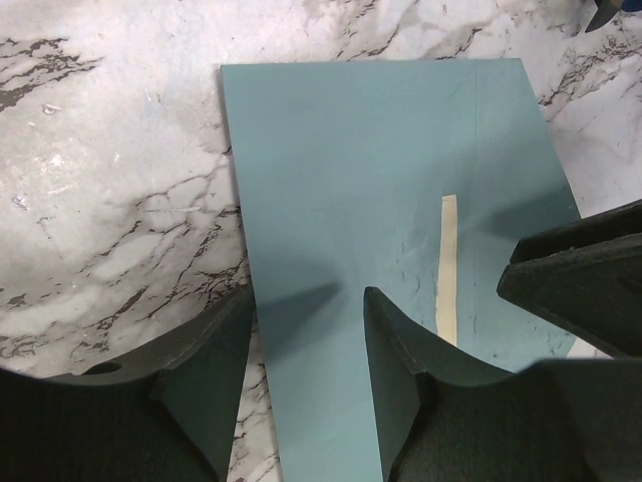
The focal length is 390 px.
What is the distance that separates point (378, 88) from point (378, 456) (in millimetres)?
172

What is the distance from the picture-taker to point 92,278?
131 millimetres

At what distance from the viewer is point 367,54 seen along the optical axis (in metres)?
0.152

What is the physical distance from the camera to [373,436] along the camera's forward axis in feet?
0.625

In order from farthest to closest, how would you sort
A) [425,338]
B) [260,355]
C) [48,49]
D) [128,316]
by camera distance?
[260,355]
[128,316]
[48,49]
[425,338]

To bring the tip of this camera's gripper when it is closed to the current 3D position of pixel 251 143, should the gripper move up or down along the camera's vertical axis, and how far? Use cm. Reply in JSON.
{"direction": "up", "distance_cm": 5.6}

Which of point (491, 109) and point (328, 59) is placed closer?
point (328, 59)

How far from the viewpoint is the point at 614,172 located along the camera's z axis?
0.225 meters

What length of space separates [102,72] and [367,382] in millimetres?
158

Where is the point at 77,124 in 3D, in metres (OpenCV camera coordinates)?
(-0.076, -0.038, 0.120)

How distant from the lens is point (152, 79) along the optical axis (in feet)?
0.411

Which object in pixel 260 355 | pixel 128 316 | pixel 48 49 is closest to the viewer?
pixel 48 49

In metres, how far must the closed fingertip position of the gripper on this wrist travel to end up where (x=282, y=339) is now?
0.025

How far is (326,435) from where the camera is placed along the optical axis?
180 mm

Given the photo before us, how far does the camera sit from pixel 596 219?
0.148 metres

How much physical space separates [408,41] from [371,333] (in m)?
0.117

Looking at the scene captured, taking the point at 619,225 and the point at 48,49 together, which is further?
the point at 619,225

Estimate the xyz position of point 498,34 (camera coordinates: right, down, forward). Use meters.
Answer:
(0.077, -0.094, 0.173)

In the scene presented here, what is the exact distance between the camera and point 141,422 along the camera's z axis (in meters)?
0.060

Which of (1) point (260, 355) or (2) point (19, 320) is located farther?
(1) point (260, 355)

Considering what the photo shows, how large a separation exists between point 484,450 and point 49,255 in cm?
13.4

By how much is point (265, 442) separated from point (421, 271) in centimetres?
10.2

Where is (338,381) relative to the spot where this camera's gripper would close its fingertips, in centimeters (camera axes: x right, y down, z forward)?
(1.3, 4.1, 2.6)

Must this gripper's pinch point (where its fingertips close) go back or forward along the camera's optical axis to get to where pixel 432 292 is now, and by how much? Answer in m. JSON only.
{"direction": "forward", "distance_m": 0.035}

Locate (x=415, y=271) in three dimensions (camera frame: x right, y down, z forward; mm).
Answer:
(41, 12, 178)

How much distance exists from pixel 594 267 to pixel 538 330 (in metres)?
0.107

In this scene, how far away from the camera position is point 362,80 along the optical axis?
152 mm
